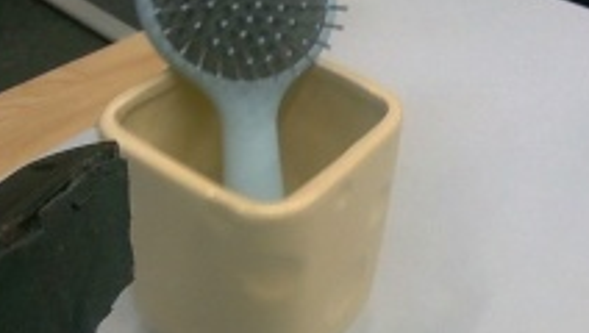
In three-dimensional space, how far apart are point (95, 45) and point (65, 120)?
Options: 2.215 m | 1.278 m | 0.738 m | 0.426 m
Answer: 1.278 m
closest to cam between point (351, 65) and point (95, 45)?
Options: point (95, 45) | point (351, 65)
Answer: point (351, 65)
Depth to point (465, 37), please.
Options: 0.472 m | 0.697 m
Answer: 0.472 m
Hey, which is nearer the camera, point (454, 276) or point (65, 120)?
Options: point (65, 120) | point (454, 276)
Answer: point (454, 276)
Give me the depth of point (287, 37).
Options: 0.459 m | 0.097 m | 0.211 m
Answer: 0.211 m
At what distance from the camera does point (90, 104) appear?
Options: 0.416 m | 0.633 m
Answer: 0.416 m
